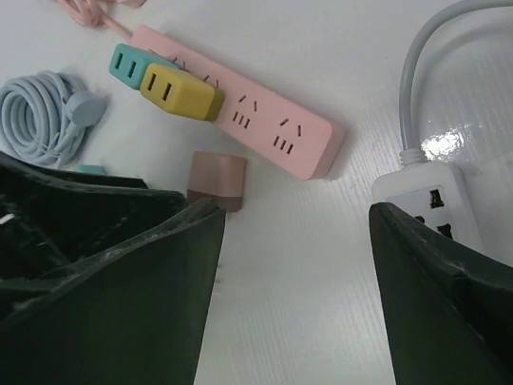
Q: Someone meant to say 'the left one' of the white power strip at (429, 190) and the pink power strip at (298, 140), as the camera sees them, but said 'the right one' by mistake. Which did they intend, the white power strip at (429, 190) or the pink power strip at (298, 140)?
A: The pink power strip.
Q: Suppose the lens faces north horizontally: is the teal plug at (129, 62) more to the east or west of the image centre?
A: West.
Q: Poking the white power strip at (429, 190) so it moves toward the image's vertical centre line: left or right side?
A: Right.
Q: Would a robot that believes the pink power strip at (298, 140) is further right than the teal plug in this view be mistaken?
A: No.
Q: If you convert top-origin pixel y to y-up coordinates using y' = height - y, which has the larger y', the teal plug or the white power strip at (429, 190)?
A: The teal plug.
